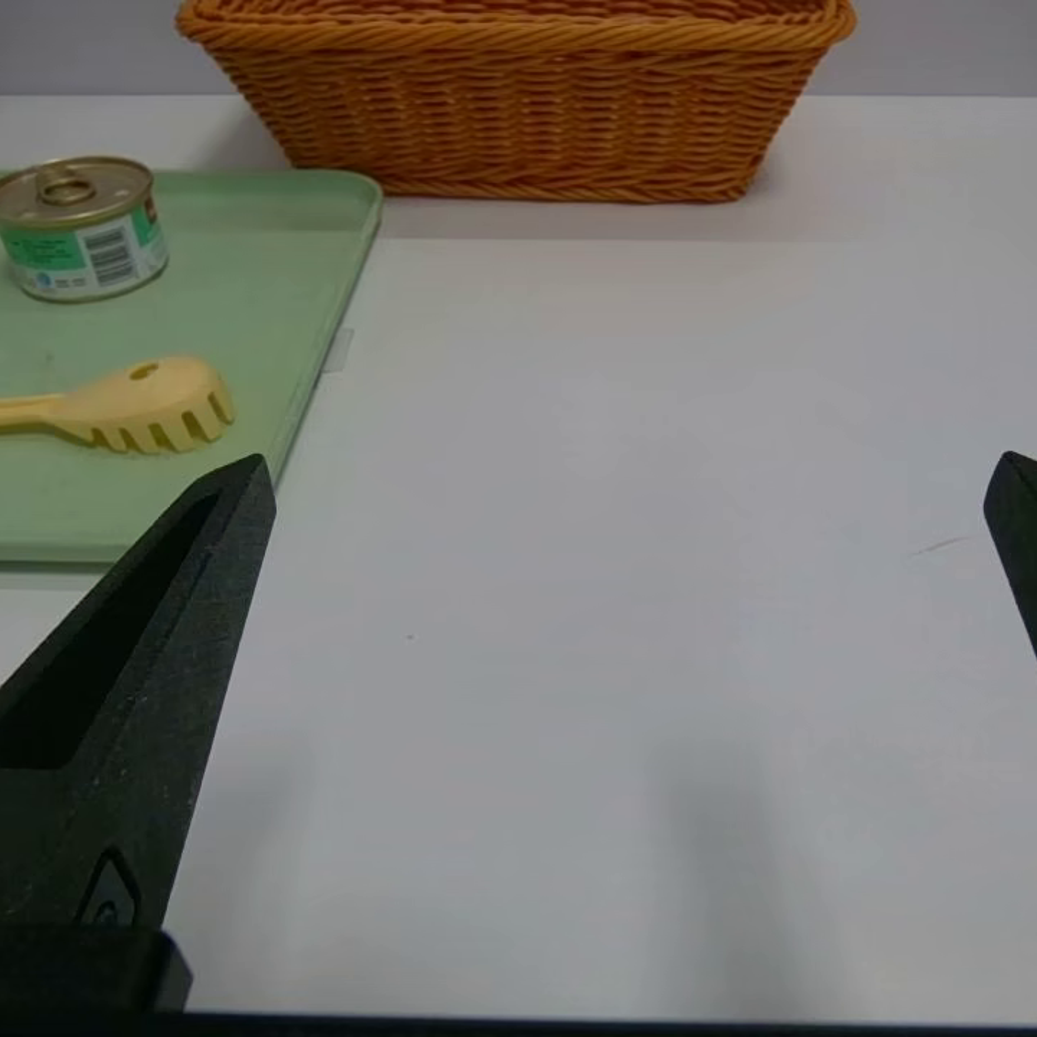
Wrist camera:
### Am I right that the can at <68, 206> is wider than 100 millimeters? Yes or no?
no

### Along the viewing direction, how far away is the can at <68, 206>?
37.0 centimeters

